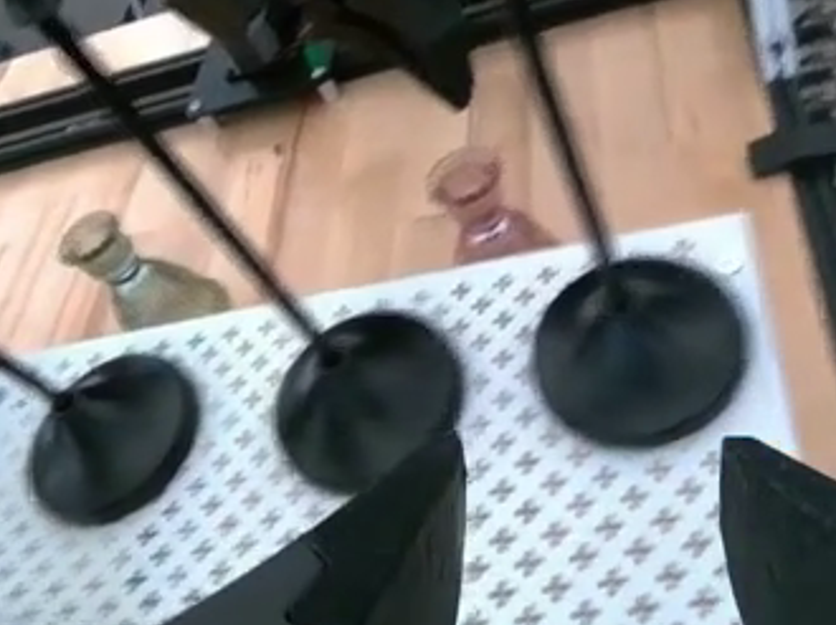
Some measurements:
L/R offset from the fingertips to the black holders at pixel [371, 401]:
6.0 centimetres left
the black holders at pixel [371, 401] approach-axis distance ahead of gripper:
14.8 centimetres
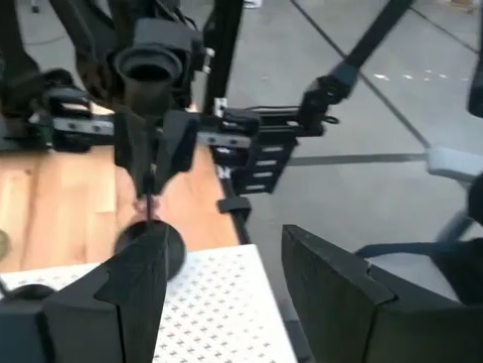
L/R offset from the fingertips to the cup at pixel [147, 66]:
3.8 centimetres left
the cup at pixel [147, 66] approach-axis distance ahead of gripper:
9.0 centimetres
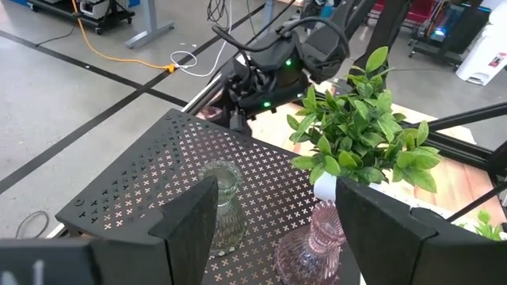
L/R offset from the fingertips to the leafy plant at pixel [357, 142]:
8.7 centimetres right
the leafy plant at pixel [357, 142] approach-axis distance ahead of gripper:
13.4 centimetres
